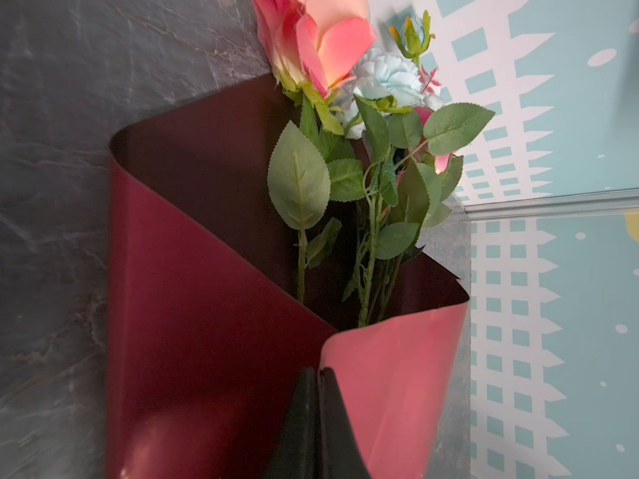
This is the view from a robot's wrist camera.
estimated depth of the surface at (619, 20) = 25.0 cm
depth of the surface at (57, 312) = 10.0 cm
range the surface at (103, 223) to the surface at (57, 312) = 3.5 cm
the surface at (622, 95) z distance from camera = 32.7 cm
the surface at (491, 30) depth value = 27.0 cm
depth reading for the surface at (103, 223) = 11.0 cm
